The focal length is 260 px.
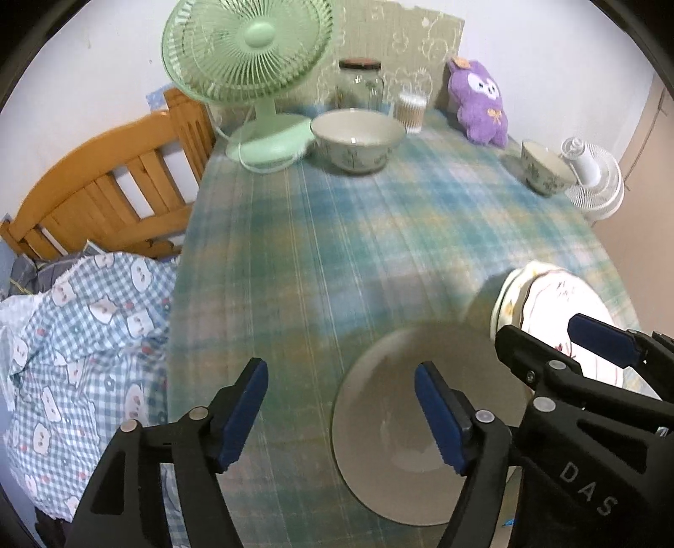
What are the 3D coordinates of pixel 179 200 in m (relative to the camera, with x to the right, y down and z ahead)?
(-0.416, -0.242, 0.547)

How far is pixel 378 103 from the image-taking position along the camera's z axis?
35.6 cm

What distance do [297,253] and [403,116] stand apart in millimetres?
356

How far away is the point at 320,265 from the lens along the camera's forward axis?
0.26 meters

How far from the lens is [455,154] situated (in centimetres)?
38.4

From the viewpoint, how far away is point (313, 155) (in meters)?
0.36

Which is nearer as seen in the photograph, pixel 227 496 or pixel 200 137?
pixel 227 496

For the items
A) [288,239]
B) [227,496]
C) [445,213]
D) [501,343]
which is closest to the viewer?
[501,343]

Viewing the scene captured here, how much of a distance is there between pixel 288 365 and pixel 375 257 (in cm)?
13.7

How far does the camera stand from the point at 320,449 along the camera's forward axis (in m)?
0.18

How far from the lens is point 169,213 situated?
568 millimetres

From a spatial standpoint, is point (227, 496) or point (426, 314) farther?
point (426, 314)

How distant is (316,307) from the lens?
0.777 ft

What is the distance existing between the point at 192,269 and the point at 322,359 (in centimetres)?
17.7

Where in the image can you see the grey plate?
(421,421)

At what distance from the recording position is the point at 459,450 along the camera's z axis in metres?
0.06

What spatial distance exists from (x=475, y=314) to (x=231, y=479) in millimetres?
271

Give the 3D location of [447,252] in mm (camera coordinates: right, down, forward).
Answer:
(121, -47, 271)
